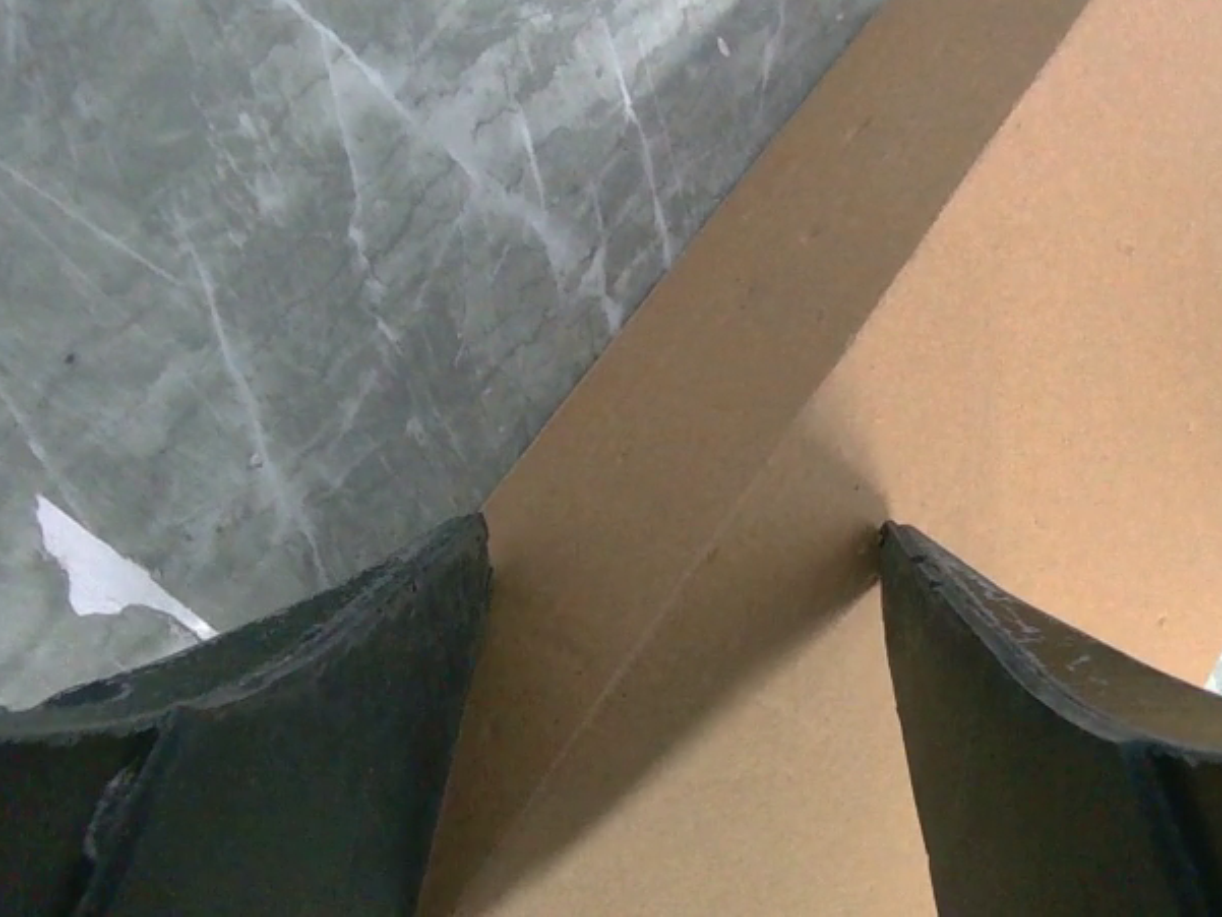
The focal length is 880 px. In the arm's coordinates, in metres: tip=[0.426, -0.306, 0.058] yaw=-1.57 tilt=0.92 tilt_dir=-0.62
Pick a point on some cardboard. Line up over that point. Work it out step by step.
Cardboard: pixel (981, 336)
Going straight down, the gripper lands at: (681, 537)
Gap right in the image ~ 0.049 m
Gap up in the image ~ 0.034 m
Image right, in the arm's axes = (cos(yaw), sin(yaw)) = (cos(-1.57), sin(-1.57)) = (0.001, -1.000)
Image up, in the arm's axes = (-sin(yaw), cos(yaw)) = (1.000, 0.001)
Move = gap right * image right + gap up * image up = 0.049 * (0.001, -1.000) + 0.034 * (1.000, 0.001) = (0.034, -0.049) m
New position = tip + move = (0.426, -0.306) + (0.034, -0.049) = (0.460, -0.355) m
Distance to move = sqrt(0.034**2 + (-0.049)**2) = 0.060 m
Lined up before the move (within 0.02 m)? 0.060 >= 0.02, so no
